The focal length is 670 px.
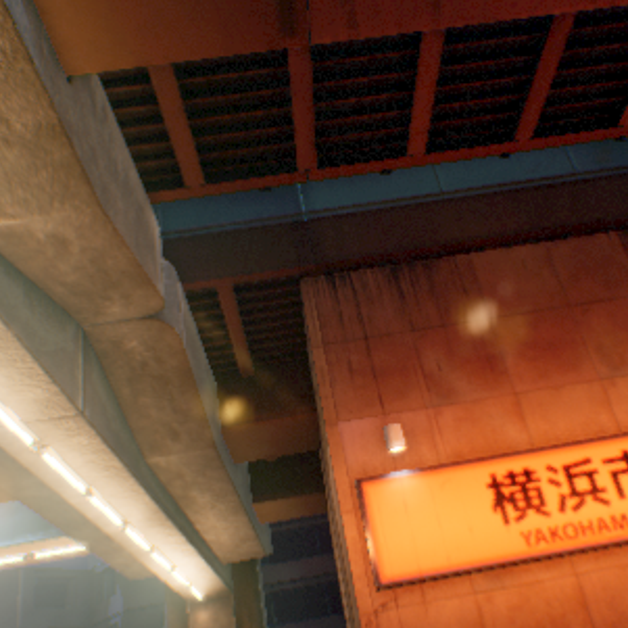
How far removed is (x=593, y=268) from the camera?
12.4 metres

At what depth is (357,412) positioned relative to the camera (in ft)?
36.1

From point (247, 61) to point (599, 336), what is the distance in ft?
24.1

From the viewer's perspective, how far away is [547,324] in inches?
463

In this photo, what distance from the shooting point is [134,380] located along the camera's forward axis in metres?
11.9

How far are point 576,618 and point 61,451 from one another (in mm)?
8439

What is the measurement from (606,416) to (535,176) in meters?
5.40

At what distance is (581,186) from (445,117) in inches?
173

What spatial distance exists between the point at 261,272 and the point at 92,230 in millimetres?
5029

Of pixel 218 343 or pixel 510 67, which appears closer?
pixel 510 67

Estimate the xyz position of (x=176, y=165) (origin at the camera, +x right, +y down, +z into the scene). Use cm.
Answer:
(-215, -228, 1087)

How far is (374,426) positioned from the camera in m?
10.8

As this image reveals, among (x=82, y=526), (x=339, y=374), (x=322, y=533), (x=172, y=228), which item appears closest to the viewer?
(x=339, y=374)

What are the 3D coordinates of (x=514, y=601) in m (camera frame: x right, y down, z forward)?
(2.90, 4.18, 9.21)

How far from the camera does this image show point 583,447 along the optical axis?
10244 mm

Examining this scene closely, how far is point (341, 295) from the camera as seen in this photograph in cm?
1232

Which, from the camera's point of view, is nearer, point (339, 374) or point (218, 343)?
point (339, 374)

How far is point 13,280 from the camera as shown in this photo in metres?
8.44

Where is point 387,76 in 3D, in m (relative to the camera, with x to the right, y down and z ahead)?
(1.05, -3.31, 9.76)

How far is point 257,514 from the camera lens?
66.2ft

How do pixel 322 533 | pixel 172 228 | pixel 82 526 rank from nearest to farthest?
pixel 172 228 < pixel 82 526 < pixel 322 533

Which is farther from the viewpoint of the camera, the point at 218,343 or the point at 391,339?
the point at 218,343

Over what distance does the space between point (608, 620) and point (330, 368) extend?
573cm
